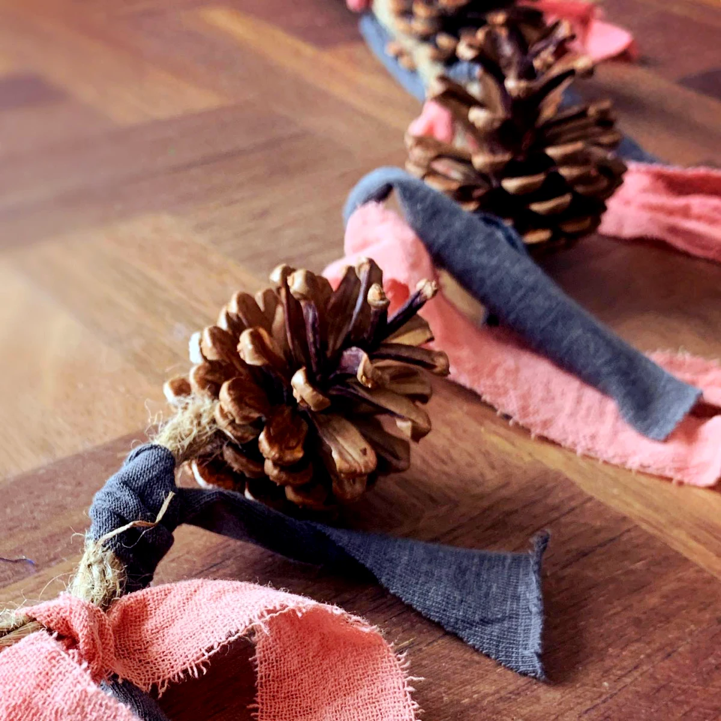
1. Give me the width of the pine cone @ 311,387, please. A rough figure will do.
5 centimeters
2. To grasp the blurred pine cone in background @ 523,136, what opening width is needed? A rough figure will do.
5 centimeters
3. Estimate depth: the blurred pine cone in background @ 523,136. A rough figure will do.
32 centimeters
